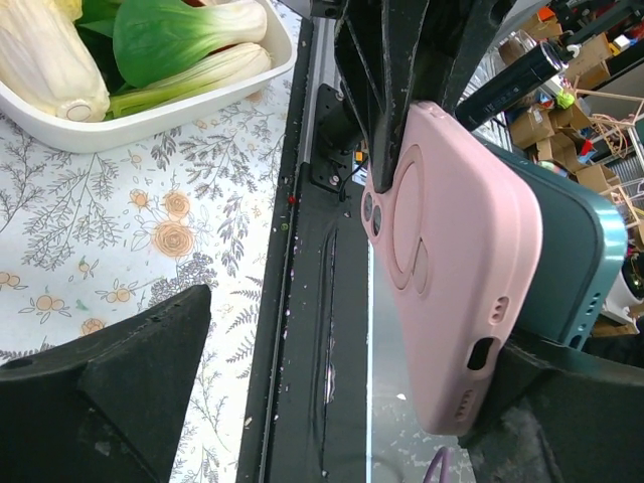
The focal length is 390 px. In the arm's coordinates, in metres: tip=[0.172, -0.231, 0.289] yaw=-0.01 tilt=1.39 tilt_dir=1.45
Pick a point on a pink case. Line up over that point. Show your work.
Pink case: pixel (457, 240)
Where the gripper would land: (318, 296)
Gap right in the picture ≈ -0.003 m
Gap up in the picture ≈ -0.008 m, ignoring height (the point only appears above the landing spot because of the viewpoint)
Picture right, in the arm's axes = (cos(yaw), sin(yaw)) = (cos(-0.01), sin(-0.01)) = (1.000, -0.010)
Picture up, in the arm's axes = (-sin(yaw), cos(yaw)) = (0.010, 1.000)
Move = gap right * picture right + gap up * picture up = -0.003 * (1.000, -0.010) + (-0.008) * (0.010, 1.000) = (-0.003, -0.008) m
New position = tip + move = (0.172, -0.231) + (-0.003, -0.008) = (0.169, -0.239) m
Length of the move = sqrt((-0.003)^2 + (-0.008)^2) = 0.009 m
Lined up before moving (within 0.02 m)? 0.009 < 0.02, so yes
